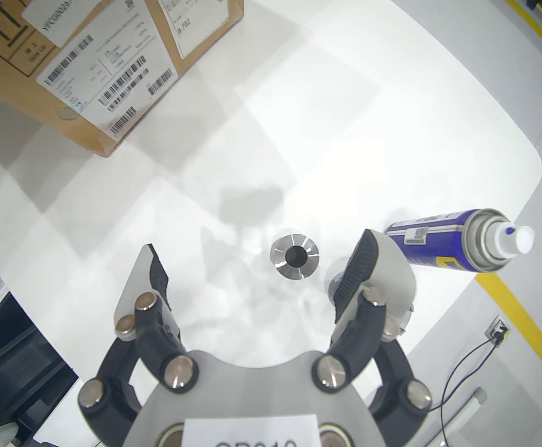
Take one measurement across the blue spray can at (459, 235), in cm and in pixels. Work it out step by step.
Actual span ≈ 4.2 cm
Opposite edges: (459, 211), (459, 270)
Span in pixels = 270 - 211 = 59 px
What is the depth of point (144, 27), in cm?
15.1
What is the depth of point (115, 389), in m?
0.07
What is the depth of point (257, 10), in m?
0.24
